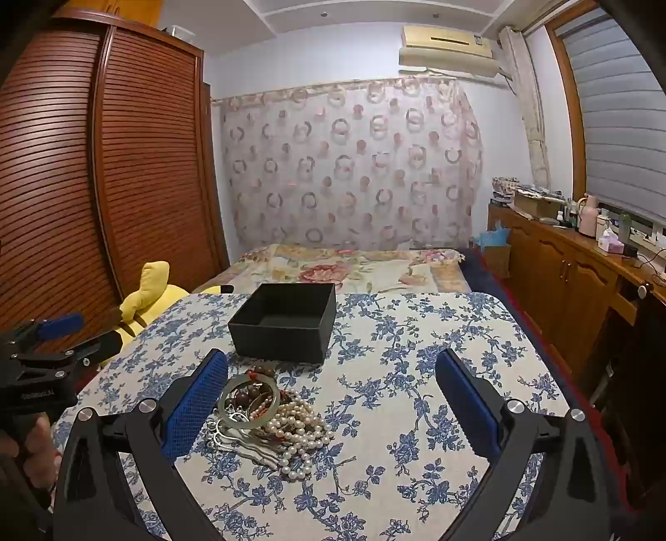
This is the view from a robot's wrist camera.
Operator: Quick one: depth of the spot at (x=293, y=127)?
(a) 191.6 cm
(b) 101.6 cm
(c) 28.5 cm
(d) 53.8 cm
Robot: a
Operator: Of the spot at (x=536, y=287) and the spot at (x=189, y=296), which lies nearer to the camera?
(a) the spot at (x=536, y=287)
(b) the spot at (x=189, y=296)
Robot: b
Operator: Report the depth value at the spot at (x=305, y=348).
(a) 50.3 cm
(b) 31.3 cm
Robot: b
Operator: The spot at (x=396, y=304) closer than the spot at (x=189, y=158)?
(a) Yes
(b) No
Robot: a
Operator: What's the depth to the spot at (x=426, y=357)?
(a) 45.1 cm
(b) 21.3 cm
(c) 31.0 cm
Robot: c
